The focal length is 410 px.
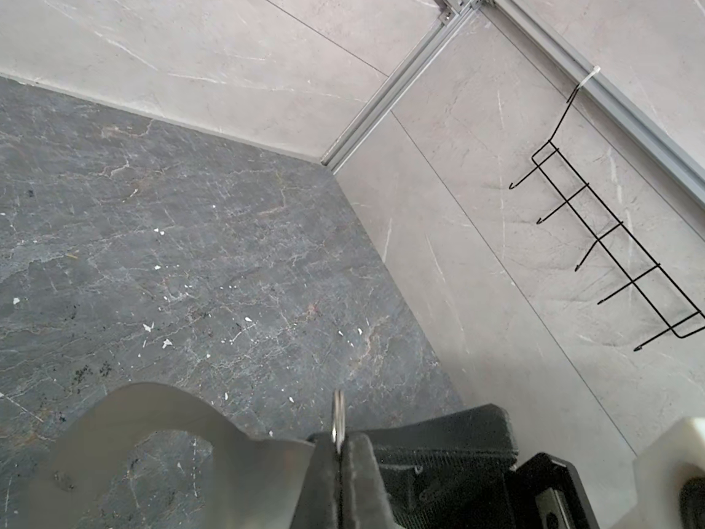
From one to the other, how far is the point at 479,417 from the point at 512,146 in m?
0.699

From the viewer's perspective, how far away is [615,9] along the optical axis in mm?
658

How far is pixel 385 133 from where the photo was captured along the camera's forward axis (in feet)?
3.026

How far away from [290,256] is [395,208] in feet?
1.109

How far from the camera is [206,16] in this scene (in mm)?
568

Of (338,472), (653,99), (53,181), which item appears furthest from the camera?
(653,99)

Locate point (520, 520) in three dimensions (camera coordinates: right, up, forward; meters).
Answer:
(0.062, -0.088, 0.163)

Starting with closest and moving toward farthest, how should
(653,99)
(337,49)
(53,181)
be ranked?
(53,181)
(653,99)
(337,49)

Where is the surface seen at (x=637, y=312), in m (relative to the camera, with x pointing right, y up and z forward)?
(0.438, -0.067, 0.654)

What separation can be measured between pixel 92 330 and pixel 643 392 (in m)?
0.745

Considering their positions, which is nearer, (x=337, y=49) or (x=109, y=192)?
(x=109, y=192)

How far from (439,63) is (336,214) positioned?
36.7 cm

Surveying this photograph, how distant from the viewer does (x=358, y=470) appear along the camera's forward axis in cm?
8.8

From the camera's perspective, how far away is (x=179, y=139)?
62.9 centimetres

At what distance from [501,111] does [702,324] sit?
1.454 feet

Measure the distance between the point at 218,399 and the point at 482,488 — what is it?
0.330 meters

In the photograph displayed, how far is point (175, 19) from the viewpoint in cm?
54.7

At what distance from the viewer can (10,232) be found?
382mm

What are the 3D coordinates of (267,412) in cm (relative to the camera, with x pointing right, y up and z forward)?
(-9.6, -15.1, 46.8)

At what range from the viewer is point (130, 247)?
18.22 inches

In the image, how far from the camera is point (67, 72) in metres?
0.527

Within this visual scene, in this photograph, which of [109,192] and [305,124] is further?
[305,124]

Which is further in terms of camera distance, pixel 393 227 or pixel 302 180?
pixel 393 227
